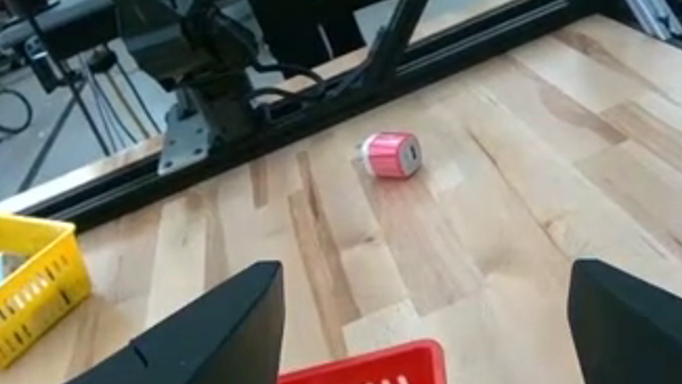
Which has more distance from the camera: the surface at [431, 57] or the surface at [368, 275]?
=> It would be the surface at [431, 57].
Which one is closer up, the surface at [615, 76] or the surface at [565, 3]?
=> I'd say the surface at [615, 76].
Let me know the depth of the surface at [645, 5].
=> Roughly 55.6 centimeters.
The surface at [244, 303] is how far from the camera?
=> I'd say 8.8 centimeters.
